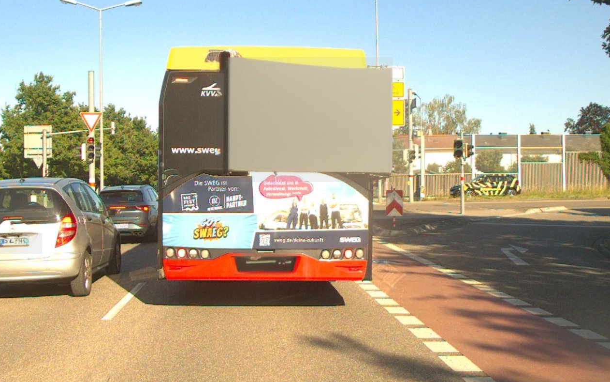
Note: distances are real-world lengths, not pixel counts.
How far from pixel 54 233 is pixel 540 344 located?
6.51 m

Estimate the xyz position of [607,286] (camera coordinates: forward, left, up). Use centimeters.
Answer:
(1221, -464, -139)

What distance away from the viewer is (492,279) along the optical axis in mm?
12776

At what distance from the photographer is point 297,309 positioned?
368 inches

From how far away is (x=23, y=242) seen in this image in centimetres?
1022

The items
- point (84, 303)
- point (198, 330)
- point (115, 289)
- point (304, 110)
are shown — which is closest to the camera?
point (198, 330)

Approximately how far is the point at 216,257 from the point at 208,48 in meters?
2.31

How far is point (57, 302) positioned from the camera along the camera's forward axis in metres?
10.2

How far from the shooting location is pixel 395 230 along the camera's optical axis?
2317 cm

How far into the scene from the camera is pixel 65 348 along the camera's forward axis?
723cm

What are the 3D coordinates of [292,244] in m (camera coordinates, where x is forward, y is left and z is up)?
(9.03, 0.14, -0.59)

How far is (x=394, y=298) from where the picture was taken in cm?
1049

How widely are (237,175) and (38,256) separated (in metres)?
3.07

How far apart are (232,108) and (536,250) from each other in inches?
447

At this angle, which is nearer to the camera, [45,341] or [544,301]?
[45,341]

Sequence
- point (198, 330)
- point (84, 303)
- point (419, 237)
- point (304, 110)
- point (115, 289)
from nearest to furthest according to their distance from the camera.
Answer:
point (198, 330), point (304, 110), point (84, 303), point (115, 289), point (419, 237)

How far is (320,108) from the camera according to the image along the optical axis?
29.8ft

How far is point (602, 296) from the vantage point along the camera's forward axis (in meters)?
11.0

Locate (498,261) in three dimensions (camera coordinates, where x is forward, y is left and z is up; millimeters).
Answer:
(15665, -3834, -1334)

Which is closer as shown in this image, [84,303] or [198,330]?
[198,330]

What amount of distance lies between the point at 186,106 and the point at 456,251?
10399mm

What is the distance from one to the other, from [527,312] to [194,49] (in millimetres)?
4999

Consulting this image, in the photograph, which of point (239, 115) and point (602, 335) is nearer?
point (602, 335)
